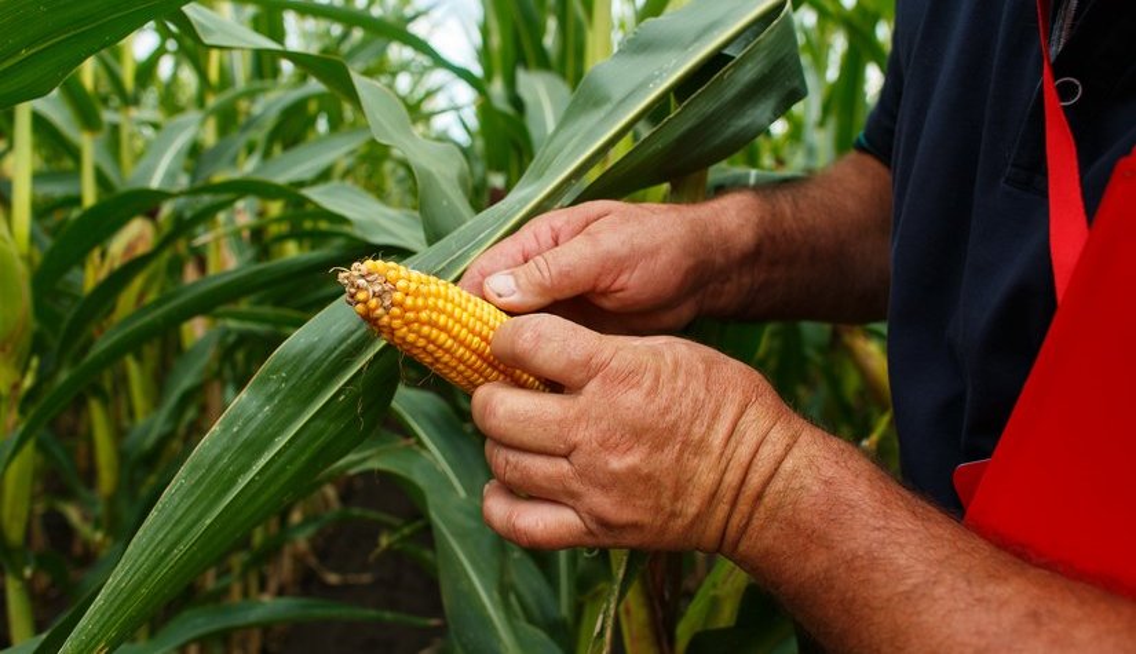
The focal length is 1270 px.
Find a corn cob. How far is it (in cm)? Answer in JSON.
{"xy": [430, 322], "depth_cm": 50.6}
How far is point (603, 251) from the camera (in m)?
0.604
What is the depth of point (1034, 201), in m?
0.581
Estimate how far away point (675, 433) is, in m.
0.524
